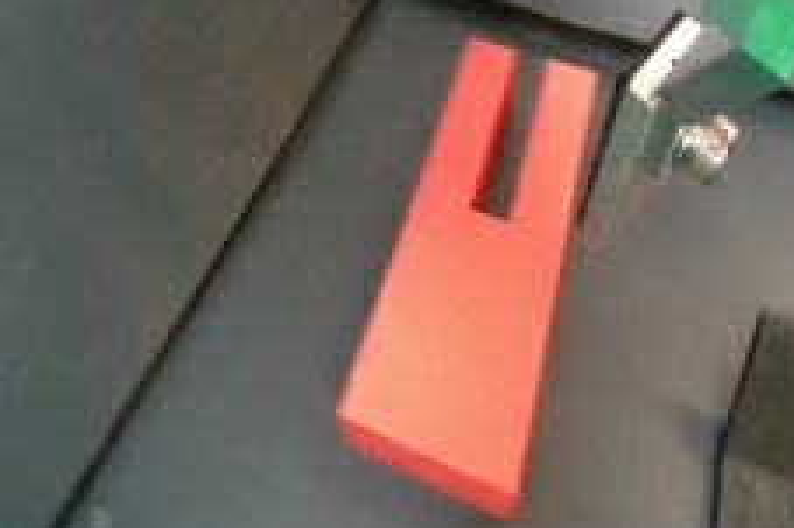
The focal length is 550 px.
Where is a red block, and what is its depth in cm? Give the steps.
Location: (445, 372)
Opposite edges: (396, 245), (555, 298)
Apparent size = sqrt((555 - 396)^2 + (298 - 245)^2) = 168 px
Real size ≈ 6.2 cm
Depth = focal length * real size / apparent size = 550 * 6.2 / 168 = 20.3 cm
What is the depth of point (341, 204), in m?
0.255
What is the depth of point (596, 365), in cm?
21.4
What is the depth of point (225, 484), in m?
0.197
